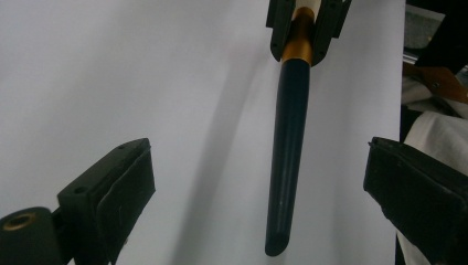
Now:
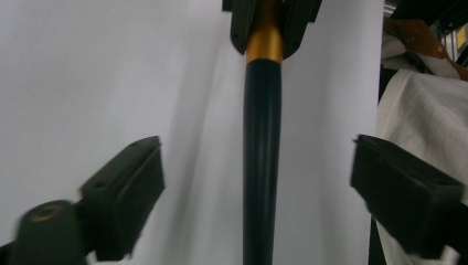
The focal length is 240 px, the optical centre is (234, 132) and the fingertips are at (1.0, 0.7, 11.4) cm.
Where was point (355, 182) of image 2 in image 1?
[370, 186]
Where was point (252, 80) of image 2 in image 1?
[285, 76]
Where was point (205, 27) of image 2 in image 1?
[248, 46]
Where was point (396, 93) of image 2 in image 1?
[423, 133]
